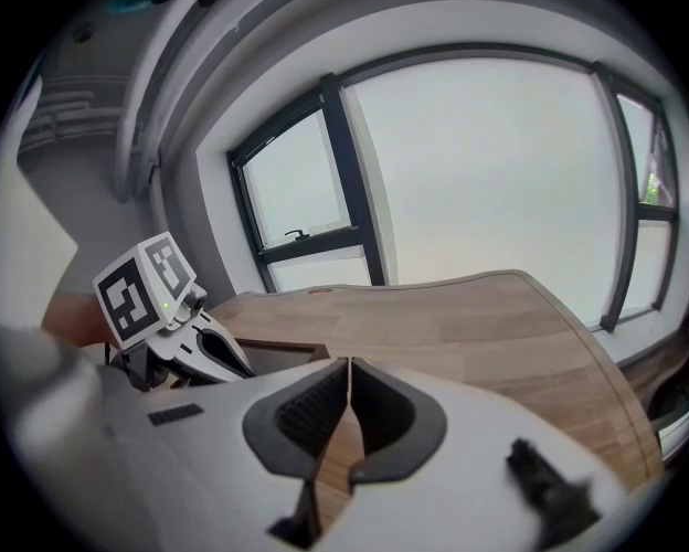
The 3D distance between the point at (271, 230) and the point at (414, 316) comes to 119.4 cm.
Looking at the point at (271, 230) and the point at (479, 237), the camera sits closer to the point at (479, 237).
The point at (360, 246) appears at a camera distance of 90.3 cm.
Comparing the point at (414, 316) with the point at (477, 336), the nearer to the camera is the point at (477, 336).
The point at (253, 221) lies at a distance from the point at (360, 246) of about 87.0 cm.
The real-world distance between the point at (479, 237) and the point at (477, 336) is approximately 69.3 cm.
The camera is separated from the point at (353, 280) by 102.9 cm.
